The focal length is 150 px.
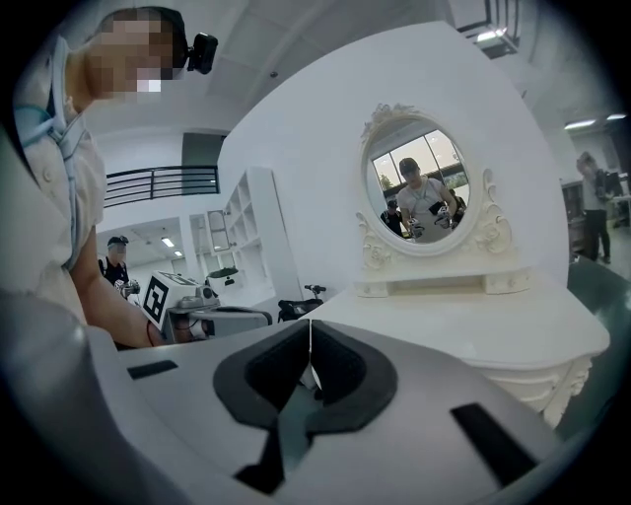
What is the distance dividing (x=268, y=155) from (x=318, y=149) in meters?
0.72

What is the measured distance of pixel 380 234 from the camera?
670 mm

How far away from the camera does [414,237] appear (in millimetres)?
587

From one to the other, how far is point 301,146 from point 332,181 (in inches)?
17.18

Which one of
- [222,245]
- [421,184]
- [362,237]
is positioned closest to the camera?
[421,184]

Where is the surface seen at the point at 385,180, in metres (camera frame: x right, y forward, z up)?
(0.337, 0.638, 0.339)

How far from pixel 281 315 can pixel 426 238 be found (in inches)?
35.88

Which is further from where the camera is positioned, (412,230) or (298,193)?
(298,193)

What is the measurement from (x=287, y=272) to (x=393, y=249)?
87.9 centimetres

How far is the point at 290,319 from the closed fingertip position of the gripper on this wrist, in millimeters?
852

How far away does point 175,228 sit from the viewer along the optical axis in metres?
2.41

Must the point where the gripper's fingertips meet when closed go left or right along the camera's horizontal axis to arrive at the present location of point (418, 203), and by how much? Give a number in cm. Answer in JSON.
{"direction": "right", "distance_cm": 45.8}

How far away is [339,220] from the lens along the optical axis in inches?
33.82

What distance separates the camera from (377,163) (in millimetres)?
636

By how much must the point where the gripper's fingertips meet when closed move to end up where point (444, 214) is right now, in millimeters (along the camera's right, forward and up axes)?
(534, 381, 200)

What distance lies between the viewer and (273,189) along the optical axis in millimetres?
1284

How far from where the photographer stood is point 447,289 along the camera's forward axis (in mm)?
470

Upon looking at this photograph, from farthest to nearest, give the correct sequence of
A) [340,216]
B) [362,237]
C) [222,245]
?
[222,245], [340,216], [362,237]

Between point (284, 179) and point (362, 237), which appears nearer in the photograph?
point (362, 237)

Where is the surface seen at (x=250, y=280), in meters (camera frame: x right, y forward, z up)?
(-0.761, 1.679, -0.358)

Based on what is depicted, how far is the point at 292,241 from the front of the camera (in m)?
1.25

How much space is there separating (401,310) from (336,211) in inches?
24.36

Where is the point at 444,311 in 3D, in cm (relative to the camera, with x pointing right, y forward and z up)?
(41.1, 36.7, -19.3)

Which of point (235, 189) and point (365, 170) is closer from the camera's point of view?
point (365, 170)

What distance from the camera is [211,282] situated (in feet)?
7.04

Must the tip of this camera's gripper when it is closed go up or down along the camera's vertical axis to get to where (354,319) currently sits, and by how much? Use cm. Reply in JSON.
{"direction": "down", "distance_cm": 20.7}

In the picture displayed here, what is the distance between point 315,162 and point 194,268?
2.96m
